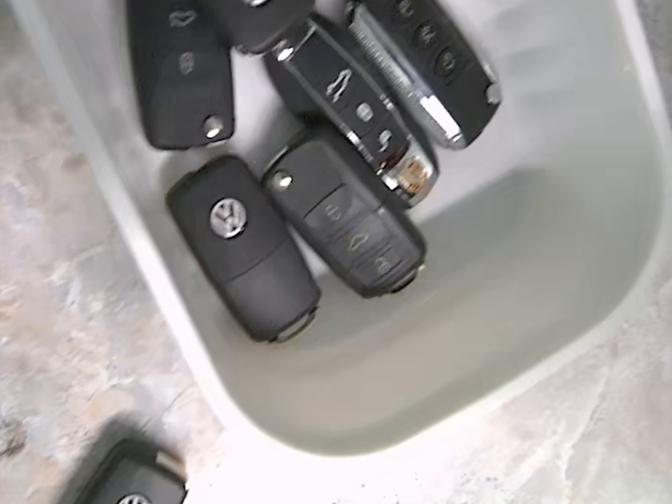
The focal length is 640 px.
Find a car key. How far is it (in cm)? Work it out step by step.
Pixel: (227, 218)
Opposite edges: (199, 169), (295, 334)
Apparent size = sqrt((295 - 199)^2 + (334 - 169)^2) = 191 px
Physical size ≈ 6.7 cm
Depth = focal length * physical size / apparent size = 640 * 6.7 / 191 = 22.5 cm
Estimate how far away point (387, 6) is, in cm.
22.2
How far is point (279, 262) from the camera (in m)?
0.233
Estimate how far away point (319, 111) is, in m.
0.228
